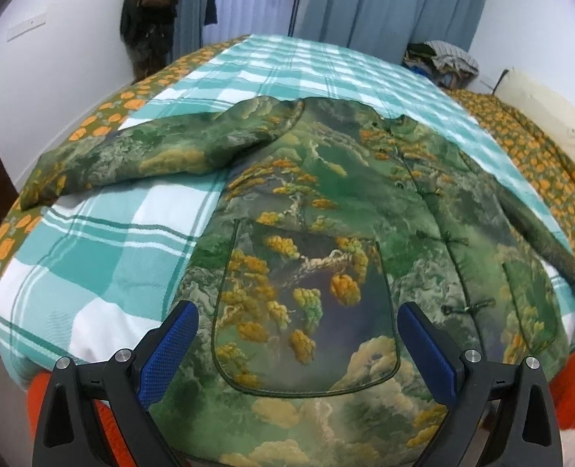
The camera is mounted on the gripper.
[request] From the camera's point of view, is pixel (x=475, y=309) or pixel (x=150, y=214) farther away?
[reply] pixel (x=150, y=214)
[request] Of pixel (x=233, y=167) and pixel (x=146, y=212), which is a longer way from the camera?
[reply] pixel (x=233, y=167)
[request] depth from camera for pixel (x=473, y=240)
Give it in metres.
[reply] 0.253
